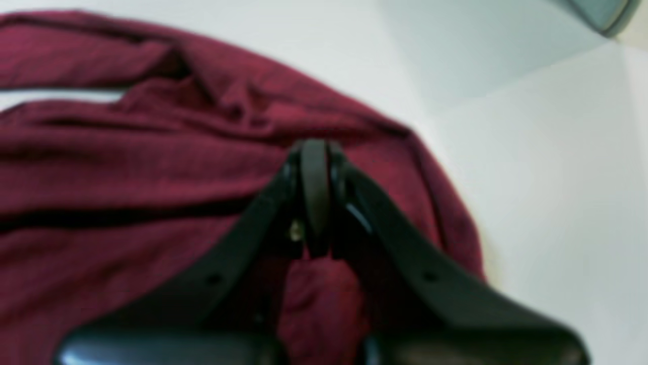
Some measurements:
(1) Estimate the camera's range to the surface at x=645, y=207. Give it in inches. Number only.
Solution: 6.7
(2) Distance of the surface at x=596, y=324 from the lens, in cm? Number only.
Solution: 14.3
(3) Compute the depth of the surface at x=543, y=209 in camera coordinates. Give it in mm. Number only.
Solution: 168
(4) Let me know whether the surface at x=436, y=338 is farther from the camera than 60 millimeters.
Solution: no
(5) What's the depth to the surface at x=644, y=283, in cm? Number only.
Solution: 15.2
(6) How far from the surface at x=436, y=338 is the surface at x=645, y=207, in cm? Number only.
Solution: 22.9
